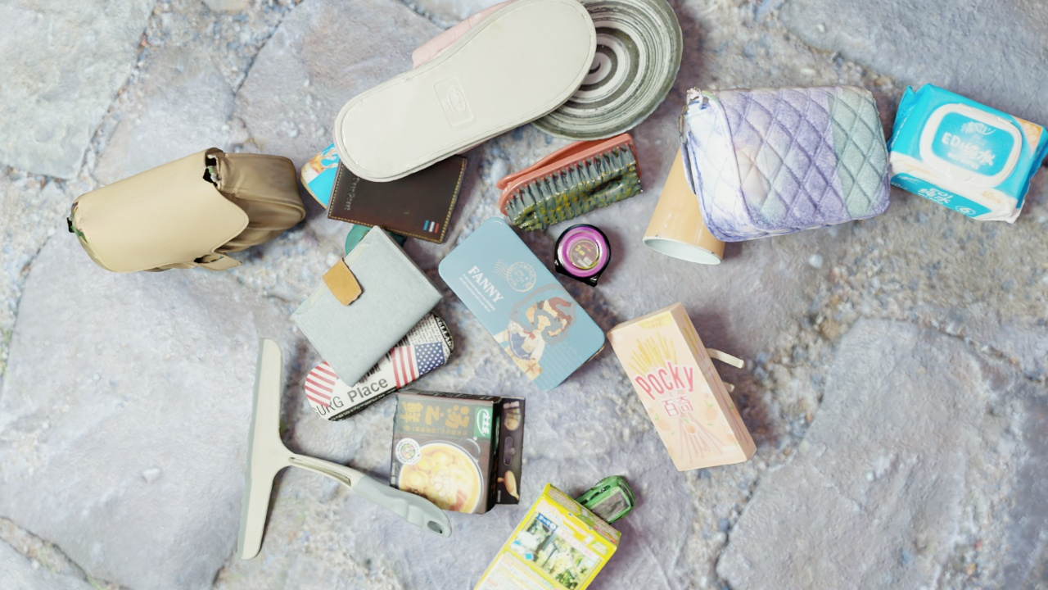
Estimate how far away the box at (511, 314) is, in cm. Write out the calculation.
Endpoints: (465, 239), (579, 368)
Physical size ~ 17.2 cm
Size in pixels = sqrt((579 - 465)**2 + (368 - 239)**2) = 172 px
Focal length ~ 750 px
Distance = focal length * physical size / size in pixels = 750 * 17.2 / 172 = 75.0 cm
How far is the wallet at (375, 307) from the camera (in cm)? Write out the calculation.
Endpoints: (317, 352), (411, 259)
Physical size ~ 13.0 cm
Size in pixels = sqrt((411 - 317)**2 + (352 - 259)**2) = 132 px
Distance = focal length * physical size / size in pixels = 750 * 13.0 / 132 = 73.9 cm
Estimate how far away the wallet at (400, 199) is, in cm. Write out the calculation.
Endpoints: (330, 198), (457, 198)
Physical size ~ 12.7 cm
Size in pixels = 457 - 330 = 127 px
Distance = focal length * physical size / size in pixels = 750 * 12.7 / 127 = 75.0 cm
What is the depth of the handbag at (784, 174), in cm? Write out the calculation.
Endpoints: (678, 155), (887, 155)
Physical size ~ 19.0 cm
Size in pixels = 887 - 678 = 209 px
Distance = focal length * physical size / size in pixels = 750 * 19.0 / 209 = 68.2 cm
